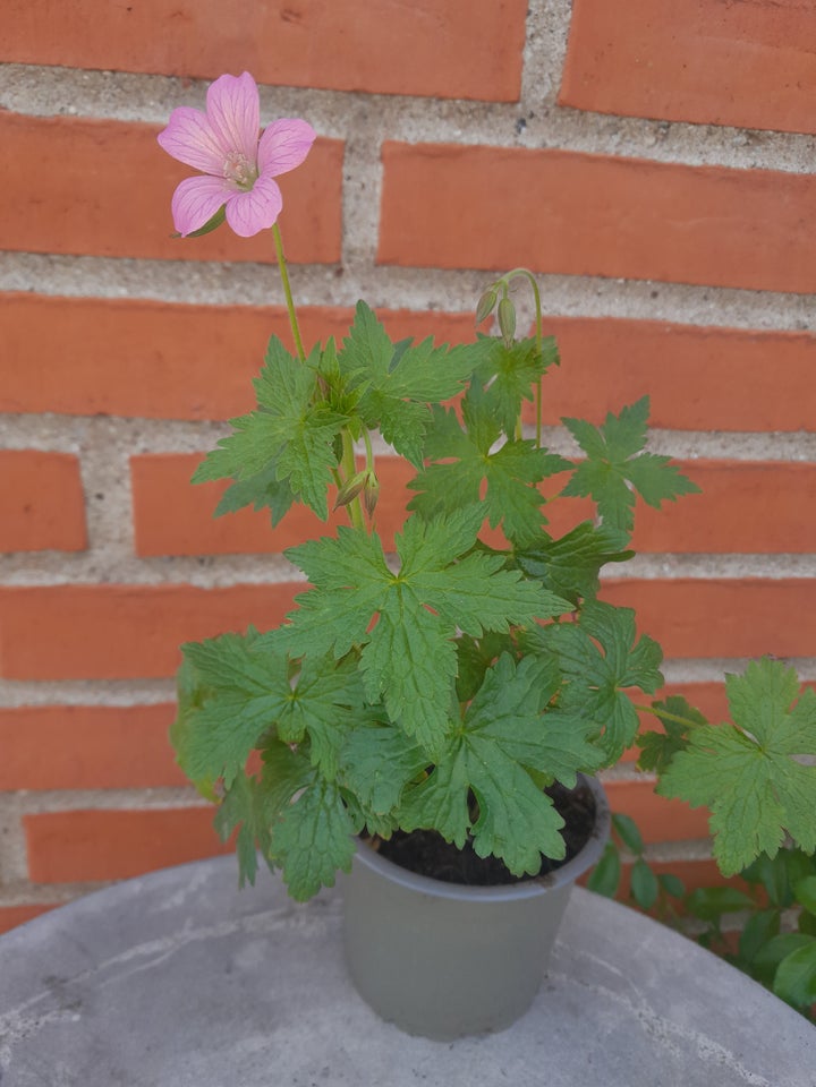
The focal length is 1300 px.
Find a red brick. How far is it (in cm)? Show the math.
Location: (246, 528)
Opposite edges: (135, 512), (402, 512)
Apparent size = 402 - 135 = 267 px
Actual size ≈ 12.9 cm
Distance from the camera = focal length × actual size / apparent size = 1300 × 12.9 / 267 = 62.8 cm
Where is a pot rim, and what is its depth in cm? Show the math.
Location: (502, 889)
Opposite edges: (355, 862), (604, 844)
Apparent size = √((604 - 355)² + (862 - 844)²) = 250 px
Actual size ≈ 9.7 cm
Distance from the camera = focal length × actual size / apparent size = 1300 × 9.7 / 250 = 50.4 cm
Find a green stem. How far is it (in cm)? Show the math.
Location: (537, 334)
Opposite edges: (526, 268), (540, 445)
Apparent size = √((540 - 526)² + (445 - 268)²) = 178 px
Actual size ≈ 6.4 cm
Distance from the camera = focal length × actual size / apparent size = 1300 × 6.4 / 178 = 46.7 cm
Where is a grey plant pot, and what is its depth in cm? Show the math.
Location: (455, 939)
Opposite edges: (353, 975), (602, 850)
Apparent size = √((602 - 353)² + (975 - 850)²) = 279 px
Actual size ≈ 11.3 cm
Distance from the camera = focal length × actual size / apparent size = 1300 × 11.3 / 279 = 52.7 cm
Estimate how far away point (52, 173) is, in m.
0.553
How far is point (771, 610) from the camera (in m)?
0.683
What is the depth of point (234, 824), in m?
0.543
